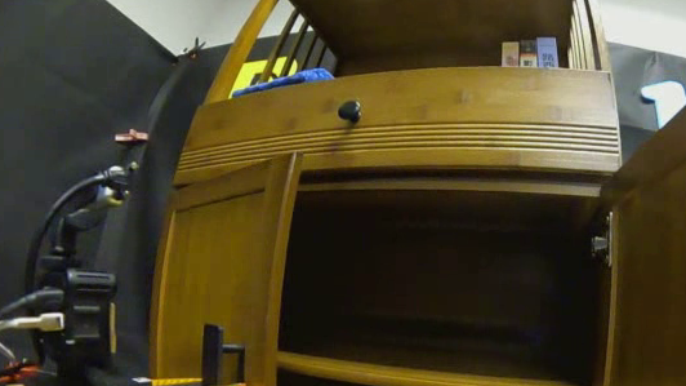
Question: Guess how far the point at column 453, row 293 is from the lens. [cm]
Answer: It's about 73.6 cm away.

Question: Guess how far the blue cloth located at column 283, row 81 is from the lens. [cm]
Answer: It's about 63.7 cm away.

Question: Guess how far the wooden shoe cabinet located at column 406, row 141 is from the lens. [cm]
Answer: It's about 44.1 cm away.

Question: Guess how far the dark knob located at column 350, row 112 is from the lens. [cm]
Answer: It's about 46.9 cm away.

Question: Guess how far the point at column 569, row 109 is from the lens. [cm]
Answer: It's about 38.1 cm away.

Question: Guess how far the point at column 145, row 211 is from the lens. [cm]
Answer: It's about 117.3 cm away.

